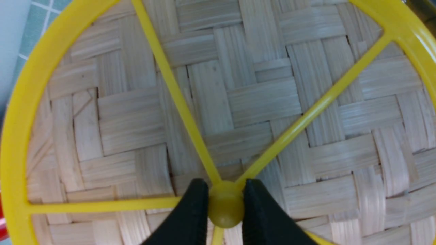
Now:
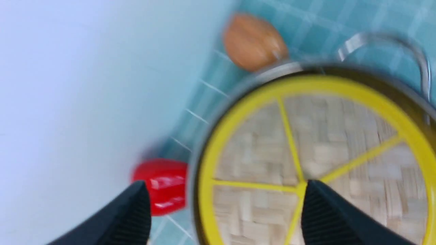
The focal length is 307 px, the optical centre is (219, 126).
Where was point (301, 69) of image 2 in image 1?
out of view
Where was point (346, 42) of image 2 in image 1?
out of view
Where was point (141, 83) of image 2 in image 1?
out of view
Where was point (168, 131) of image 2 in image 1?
hidden
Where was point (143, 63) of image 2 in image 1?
out of view
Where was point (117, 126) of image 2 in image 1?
out of view
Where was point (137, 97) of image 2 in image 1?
out of view
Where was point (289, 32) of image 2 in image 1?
out of view
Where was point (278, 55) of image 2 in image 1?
out of view
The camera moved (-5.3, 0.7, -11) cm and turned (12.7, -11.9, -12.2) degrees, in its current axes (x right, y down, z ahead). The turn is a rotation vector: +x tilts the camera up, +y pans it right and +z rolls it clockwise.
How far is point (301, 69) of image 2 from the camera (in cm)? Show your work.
Same point in image 1: out of view, so can't triangulate
Depth ≈ 31.1 cm
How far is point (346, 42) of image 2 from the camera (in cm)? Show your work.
Same point in image 1: out of view, so can't triangulate
Depth ≈ 36.2 cm
